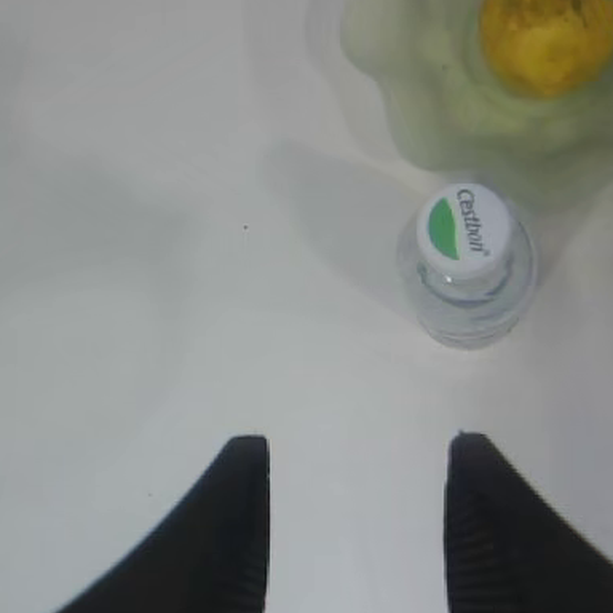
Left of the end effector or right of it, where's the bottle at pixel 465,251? Right
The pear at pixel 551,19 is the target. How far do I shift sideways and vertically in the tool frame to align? Right 9.9cm, up 5.5cm
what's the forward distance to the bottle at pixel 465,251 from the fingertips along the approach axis 14.7cm
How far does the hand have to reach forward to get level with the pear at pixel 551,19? 30.8cm
